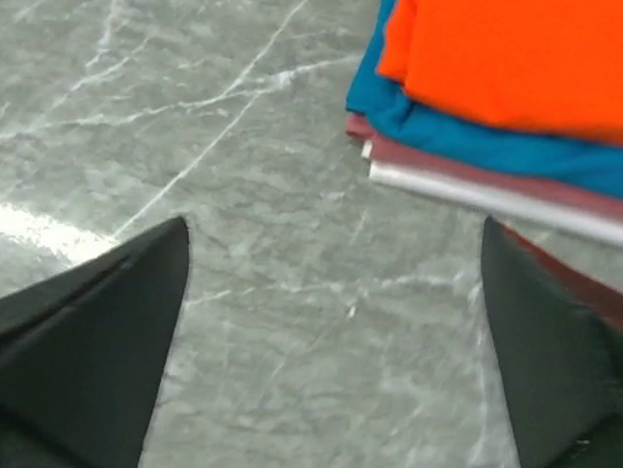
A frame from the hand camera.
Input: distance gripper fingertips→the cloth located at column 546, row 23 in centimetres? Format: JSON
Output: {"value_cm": 29.0}
